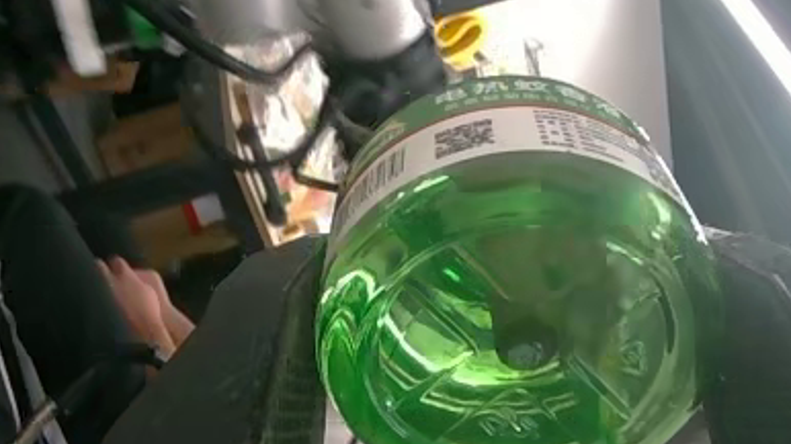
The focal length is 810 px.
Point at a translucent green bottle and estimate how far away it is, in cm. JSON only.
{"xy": [517, 303], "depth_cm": 8.6}
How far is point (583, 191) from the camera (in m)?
0.081
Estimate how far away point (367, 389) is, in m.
0.088
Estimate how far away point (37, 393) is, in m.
0.935
